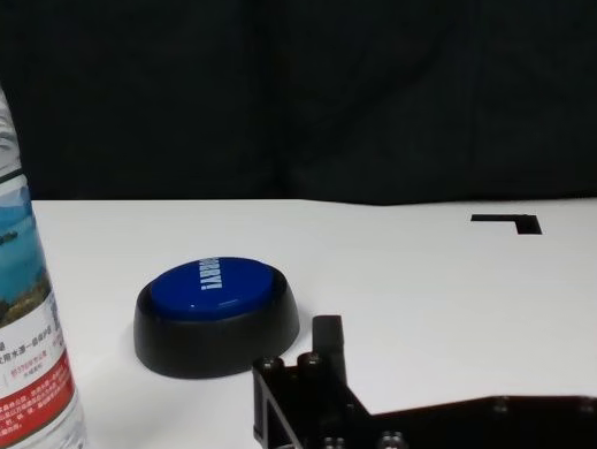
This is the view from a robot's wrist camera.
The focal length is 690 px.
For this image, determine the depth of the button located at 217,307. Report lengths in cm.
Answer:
33.8 cm
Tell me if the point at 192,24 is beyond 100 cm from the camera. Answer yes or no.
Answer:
no
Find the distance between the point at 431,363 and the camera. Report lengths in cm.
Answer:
33.8 cm
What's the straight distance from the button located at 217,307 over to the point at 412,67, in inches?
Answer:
11.0 in
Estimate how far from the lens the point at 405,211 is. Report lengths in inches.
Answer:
21.8 in
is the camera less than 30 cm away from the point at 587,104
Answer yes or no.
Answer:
no
